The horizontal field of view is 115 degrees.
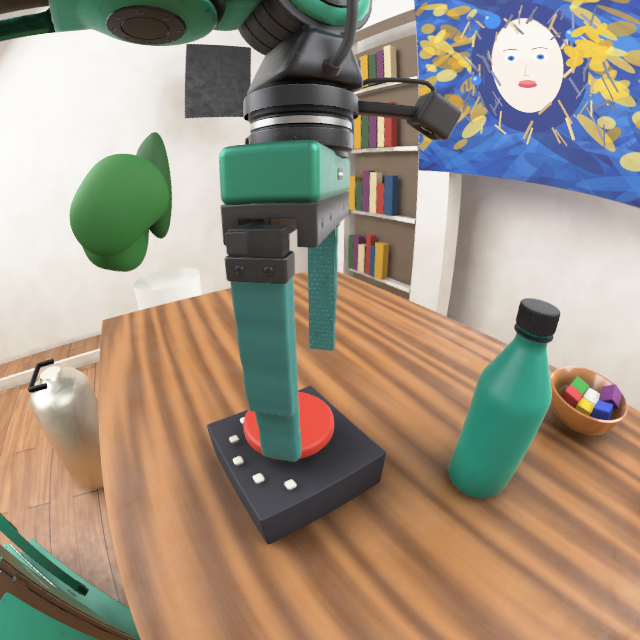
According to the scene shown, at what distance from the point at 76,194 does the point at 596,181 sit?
198.8cm

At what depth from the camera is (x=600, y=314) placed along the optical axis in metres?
1.39

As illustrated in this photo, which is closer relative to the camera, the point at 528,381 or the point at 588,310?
the point at 528,381

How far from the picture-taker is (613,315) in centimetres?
131.6

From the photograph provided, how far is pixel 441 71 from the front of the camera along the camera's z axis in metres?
1.39

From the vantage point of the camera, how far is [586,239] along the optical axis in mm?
1370

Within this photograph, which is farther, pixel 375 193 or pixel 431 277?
pixel 375 193

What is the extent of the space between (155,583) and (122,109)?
2.94 meters

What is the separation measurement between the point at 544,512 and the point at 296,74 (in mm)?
387

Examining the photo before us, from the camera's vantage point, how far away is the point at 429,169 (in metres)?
1.73

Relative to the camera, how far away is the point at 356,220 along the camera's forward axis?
2576mm

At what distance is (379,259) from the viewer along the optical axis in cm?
234.8

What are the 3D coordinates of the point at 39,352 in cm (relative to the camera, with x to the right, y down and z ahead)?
(-253.1, 29.3, 207.6)

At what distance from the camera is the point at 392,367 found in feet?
1.47

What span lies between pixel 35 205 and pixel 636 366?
4.36m

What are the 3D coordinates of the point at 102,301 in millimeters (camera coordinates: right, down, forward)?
(-1905, -162, 2336)

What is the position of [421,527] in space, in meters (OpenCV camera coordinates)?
(0.086, 0.176, 0.221)

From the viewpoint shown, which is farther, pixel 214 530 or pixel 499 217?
pixel 499 217

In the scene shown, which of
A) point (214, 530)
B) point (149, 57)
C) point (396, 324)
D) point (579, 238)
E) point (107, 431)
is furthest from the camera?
point (149, 57)

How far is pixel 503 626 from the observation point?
0.12 m

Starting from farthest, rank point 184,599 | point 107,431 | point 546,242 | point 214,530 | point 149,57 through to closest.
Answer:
1. point 149,57
2. point 546,242
3. point 107,431
4. point 214,530
5. point 184,599

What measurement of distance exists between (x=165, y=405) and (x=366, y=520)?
0.28 m

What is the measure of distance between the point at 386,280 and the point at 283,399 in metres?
2.32
